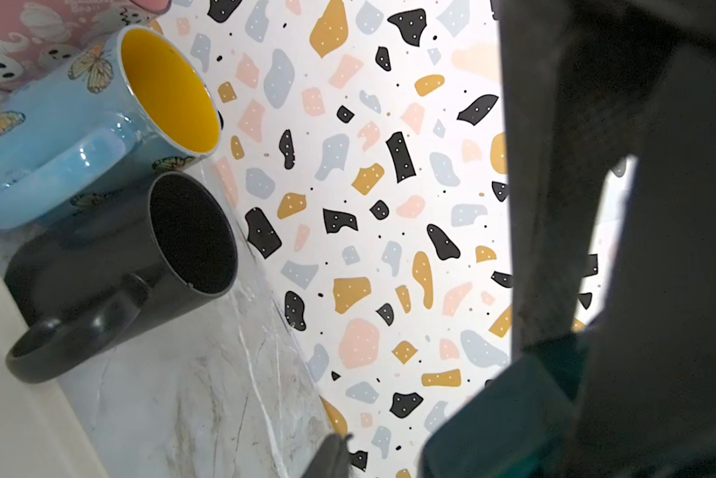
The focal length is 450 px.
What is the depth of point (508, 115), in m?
0.07
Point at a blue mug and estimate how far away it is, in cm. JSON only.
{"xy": [118, 117], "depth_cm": 24.7}
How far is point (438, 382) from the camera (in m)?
0.56
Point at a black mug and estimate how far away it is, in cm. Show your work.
Pixel: (135, 261)
Edge pixels: (79, 214), (137, 334)
Apparent size = √((137 − 79)² + (334 − 214)²) = 133 px
Actual size ≈ 7.4 cm
Distance = focal length × actual size / apparent size = 450 × 7.4 / 133 = 25.0 cm
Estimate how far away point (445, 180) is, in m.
0.53
